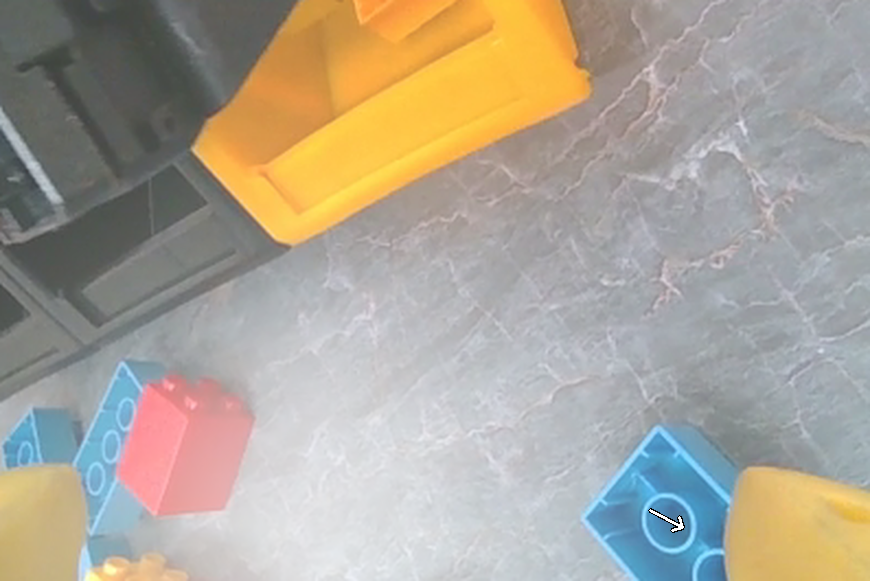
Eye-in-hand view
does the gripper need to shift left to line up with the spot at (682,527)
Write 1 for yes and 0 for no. 0
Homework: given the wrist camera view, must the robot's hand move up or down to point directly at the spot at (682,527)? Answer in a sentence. To be aimed dead at the spot at (682,527), I should move in my camera view down.
